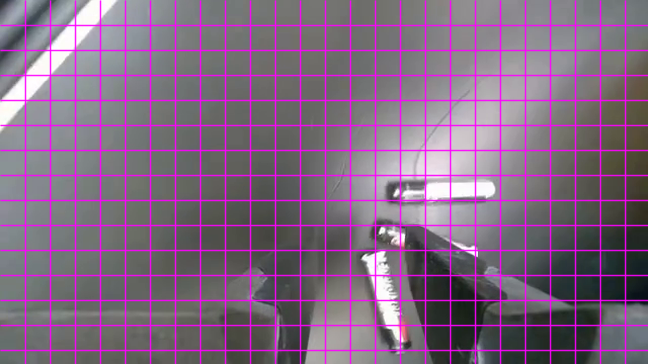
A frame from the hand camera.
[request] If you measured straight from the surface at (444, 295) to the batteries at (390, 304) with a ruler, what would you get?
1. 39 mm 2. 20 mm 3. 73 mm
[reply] 3
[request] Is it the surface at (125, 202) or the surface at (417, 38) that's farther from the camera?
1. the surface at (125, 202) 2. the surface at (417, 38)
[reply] 2
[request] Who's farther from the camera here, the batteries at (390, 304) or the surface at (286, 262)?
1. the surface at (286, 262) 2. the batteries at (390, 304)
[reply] 2
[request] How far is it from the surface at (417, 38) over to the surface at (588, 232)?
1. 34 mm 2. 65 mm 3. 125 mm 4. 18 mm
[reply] 3
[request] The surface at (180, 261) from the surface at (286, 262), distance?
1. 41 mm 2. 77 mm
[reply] 2
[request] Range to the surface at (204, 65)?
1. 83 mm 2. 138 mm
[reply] 2
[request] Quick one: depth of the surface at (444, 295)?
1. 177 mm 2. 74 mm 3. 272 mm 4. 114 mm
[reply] 2
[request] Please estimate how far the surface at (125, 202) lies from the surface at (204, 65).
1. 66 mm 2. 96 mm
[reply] 1
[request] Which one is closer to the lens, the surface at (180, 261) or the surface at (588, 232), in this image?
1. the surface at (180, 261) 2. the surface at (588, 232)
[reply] 1
